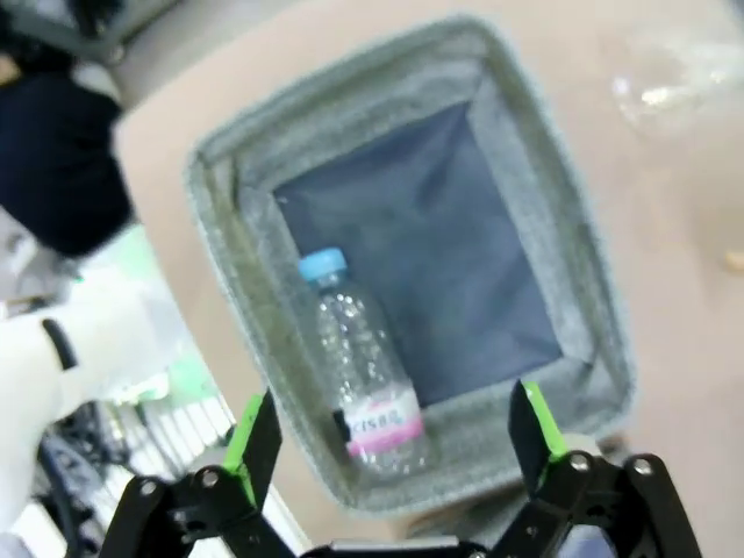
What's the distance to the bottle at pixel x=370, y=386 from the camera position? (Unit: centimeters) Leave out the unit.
28.1
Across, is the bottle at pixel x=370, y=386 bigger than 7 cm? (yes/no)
no
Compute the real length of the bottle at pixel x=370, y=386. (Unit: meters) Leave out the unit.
0.168
